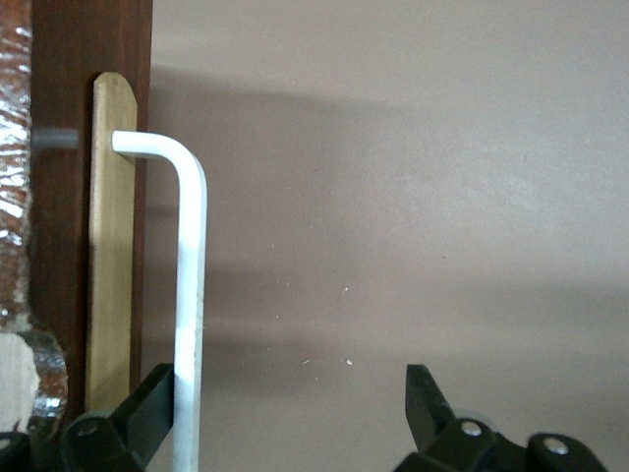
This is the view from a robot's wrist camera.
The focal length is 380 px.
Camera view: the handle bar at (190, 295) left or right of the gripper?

I'd say left.

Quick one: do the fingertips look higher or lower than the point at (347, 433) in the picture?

The fingertips are higher in the picture.

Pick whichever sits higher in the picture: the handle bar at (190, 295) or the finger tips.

In the picture, the handle bar at (190, 295) appears higher than the finger tips.

